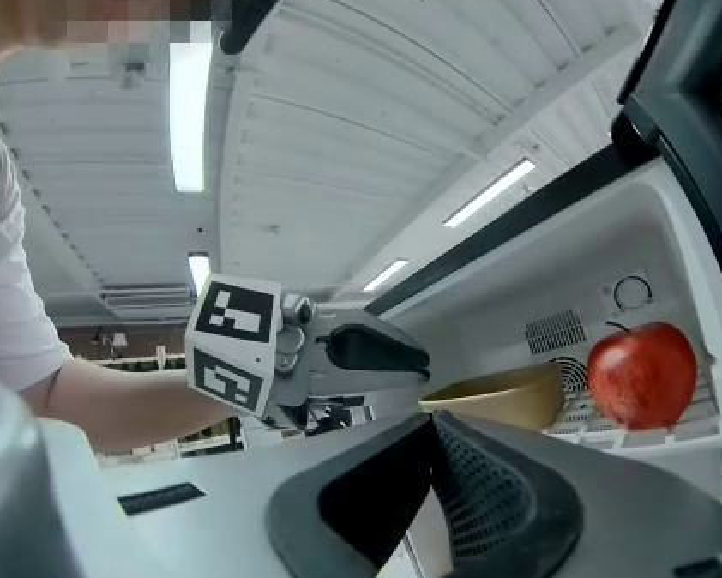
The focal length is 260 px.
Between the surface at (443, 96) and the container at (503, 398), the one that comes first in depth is the container at (503, 398).
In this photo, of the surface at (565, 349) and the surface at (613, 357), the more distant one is the surface at (565, 349).
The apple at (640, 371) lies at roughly 9 cm from the camera.
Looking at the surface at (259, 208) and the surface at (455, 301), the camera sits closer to the surface at (455, 301).
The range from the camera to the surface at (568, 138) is 192 cm.
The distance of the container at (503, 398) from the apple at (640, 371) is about 13 cm.
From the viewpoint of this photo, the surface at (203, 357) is 17 cm away.
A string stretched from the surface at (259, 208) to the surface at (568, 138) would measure 331 cm.
